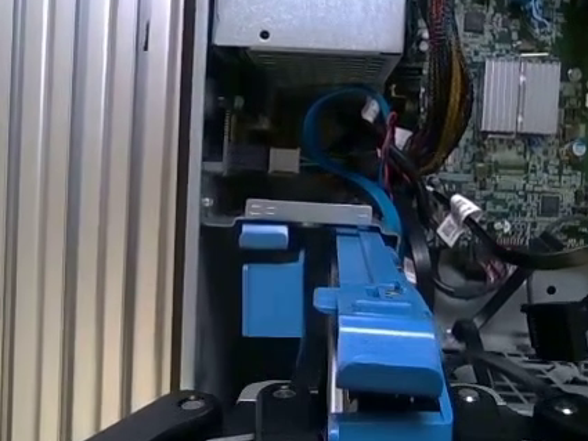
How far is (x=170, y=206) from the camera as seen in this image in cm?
35.1

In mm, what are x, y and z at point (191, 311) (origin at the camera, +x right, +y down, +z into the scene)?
(-33, 30, 182)

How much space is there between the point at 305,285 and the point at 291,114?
0.092 m

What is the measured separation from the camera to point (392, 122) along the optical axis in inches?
9.21

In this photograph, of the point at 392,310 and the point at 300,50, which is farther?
the point at 300,50

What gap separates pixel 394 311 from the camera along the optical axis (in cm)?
12.0

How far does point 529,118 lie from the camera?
11.99 inches

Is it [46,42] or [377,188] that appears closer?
[377,188]

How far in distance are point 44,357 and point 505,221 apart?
0.301 meters

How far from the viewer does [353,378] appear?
0.337 ft

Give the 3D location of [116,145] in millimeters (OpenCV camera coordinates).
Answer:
(-112, -48, 350)

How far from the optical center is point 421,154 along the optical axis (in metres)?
0.260

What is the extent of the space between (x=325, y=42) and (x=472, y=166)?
0.568ft

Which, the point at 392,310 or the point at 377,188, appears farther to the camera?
the point at 377,188

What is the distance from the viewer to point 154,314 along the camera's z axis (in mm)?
357

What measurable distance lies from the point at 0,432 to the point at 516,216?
0.354m

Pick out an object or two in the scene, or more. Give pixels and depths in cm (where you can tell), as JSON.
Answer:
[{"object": "disk", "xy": [382, 355], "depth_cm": 10.4}, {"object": "blue cable", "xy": [360, 179]}]

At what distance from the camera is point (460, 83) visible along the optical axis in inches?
9.47
